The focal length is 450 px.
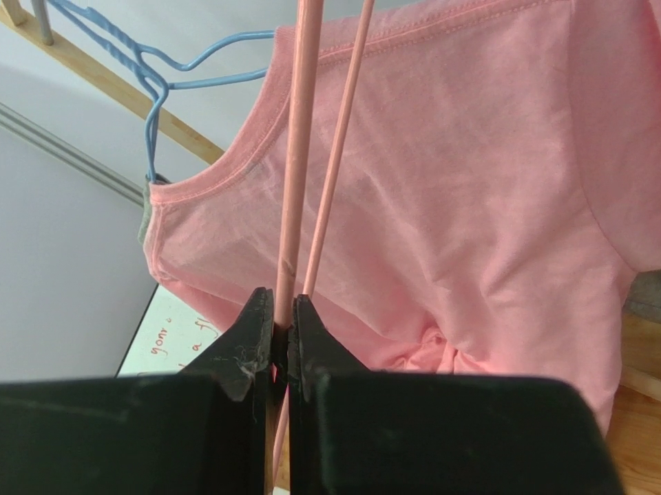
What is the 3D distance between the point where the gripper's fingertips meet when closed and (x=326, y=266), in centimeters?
21.9

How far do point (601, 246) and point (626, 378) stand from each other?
206 mm

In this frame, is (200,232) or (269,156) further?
(200,232)

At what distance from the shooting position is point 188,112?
67.4 cm

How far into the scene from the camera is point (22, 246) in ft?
2.713

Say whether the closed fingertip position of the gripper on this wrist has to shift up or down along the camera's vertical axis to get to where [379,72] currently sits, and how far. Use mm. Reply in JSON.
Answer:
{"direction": "up", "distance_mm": 102}

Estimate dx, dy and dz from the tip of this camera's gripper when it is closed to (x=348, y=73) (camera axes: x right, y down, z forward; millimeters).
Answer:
(24, -103, 72)

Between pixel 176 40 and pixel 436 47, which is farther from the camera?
pixel 176 40

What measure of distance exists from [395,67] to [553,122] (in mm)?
77

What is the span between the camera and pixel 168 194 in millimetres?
329

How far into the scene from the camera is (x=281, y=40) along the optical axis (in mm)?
218

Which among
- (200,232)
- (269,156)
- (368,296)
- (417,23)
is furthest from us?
(368,296)

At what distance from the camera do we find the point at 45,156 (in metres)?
0.876

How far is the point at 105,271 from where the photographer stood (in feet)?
3.038

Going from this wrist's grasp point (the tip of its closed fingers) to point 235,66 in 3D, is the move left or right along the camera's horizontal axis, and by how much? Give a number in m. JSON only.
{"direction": "left", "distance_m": 0.108}

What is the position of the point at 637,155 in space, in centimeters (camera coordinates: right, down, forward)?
(14.9, -4.5, 23.0)

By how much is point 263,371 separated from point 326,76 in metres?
0.187

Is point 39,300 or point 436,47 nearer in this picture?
point 436,47

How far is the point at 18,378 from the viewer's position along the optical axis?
31.23 inches

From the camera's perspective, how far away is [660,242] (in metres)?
0.263

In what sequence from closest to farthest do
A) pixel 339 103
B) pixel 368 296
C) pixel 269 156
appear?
pixel 339 103 < pixel 269 156 < pixel 368 296

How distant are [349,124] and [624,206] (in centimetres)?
15.2

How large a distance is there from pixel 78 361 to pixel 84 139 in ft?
1.499

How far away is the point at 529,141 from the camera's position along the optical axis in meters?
0.226

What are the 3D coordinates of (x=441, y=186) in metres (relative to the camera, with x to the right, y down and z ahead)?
(0.063, -0.035, 0.263)

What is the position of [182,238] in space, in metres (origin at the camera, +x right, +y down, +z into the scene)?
(-0.129, -0.008, 0.374)

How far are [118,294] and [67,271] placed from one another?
115 millimetres
